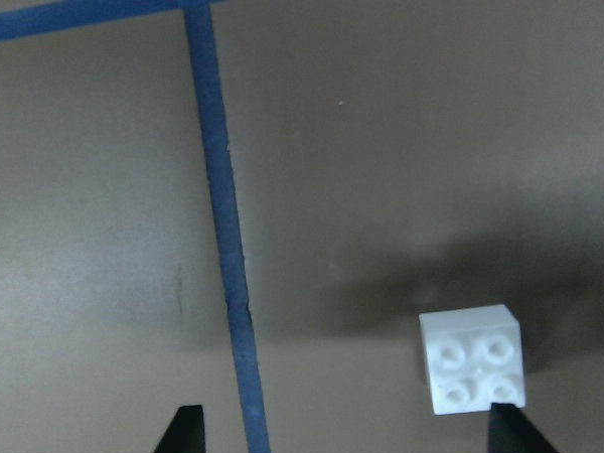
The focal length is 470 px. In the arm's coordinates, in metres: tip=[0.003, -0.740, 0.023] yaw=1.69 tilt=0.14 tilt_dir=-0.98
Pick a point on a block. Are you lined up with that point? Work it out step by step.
Block: pixel (471, 358)
Spot straight below the gripper: (352, 370)
Gap right in the picture: about 0.042 m
Gap up in the picture: about 0.015 m
Picture right, in the arm's axes = (cos(yaw), sin(yaw)) = (cos(1.69), sin(1.69)) = (-0.119, 0.993)
Picture up, in the arm's axes = (-sin(yaw), cos(yaw)) = (-0.993, -0.119)
Move = gap right * picture right + gap up * picture up = 0.042 * (-0.119, 0.993) + 0.015 * (-0.993, -0.119) = (-0.020, 0.040) m
New position = tip + move = (0.003, -0.740) + (-0.020, 0.040) = (-0.017, -0.700) m
Distance to move = sqrt((-0.020)^2 + 0.040^2) = 0.045 m
Lined up (within 0.02 m)? 0.045 >= 0.02, so no
